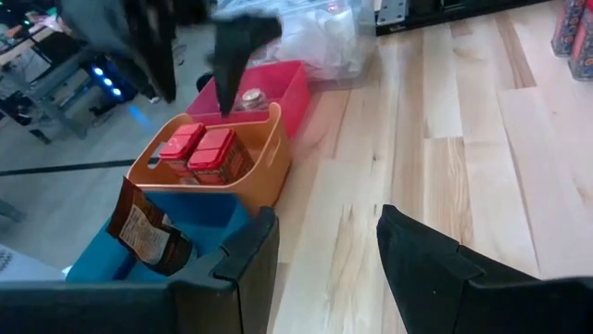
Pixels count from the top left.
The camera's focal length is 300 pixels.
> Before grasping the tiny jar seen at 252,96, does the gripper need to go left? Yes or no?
yes
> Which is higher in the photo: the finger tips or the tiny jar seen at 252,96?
In the photo, the tiny jar seen at 252,96 appears higher than the finger tips.
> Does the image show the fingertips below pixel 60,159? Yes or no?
Yes.
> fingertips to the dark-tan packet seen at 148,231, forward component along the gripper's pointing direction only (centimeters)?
It's 18.1 cm.
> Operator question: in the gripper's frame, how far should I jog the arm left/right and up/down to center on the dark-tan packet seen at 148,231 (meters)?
It's 0.171 m left and 0.115 m down.
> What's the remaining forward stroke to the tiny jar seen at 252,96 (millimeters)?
It's 394 mm.
